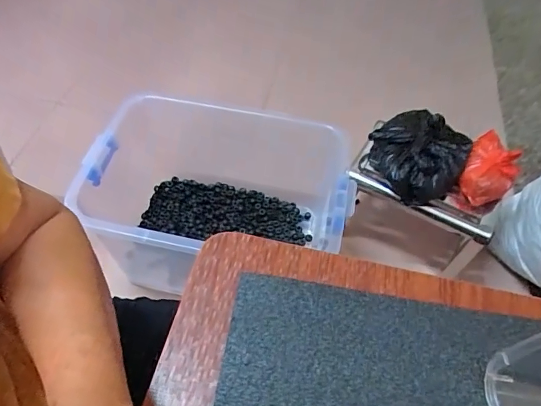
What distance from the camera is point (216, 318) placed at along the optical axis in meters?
0.32

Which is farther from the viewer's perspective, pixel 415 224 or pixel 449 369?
pixel 415 224

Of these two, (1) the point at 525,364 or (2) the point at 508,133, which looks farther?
(2) the point at 508,133

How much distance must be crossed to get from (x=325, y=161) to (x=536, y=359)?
93.1 cm

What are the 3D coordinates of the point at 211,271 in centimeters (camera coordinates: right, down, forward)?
(-4.9, 5.7, 34.6)

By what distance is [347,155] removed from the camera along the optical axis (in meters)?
1.16

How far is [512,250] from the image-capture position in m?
0.93

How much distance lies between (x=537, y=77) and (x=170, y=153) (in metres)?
1.21

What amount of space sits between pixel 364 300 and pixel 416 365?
2.23 inches

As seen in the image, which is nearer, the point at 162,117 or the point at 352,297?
the point at 352,297

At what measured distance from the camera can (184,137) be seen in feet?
4.15

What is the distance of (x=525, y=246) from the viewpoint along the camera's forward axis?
0.89 m

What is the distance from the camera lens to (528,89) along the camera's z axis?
1394mm

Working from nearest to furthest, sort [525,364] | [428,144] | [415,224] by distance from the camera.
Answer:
[525,364]
[428,144]
[415,224]

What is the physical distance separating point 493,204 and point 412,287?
0.56 meters

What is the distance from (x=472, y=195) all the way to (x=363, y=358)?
0.62 metres

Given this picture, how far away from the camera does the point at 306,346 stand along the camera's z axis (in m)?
0.30

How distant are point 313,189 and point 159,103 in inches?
20.67

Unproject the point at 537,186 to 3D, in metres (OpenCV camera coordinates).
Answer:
(0.559, -0.034, 0.893)

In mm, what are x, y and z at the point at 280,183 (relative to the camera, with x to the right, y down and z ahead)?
(29, -61, 1310)

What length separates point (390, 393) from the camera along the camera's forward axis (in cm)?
28.6

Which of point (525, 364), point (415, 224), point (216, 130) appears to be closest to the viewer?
point (525, 364)

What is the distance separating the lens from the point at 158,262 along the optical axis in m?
0.89
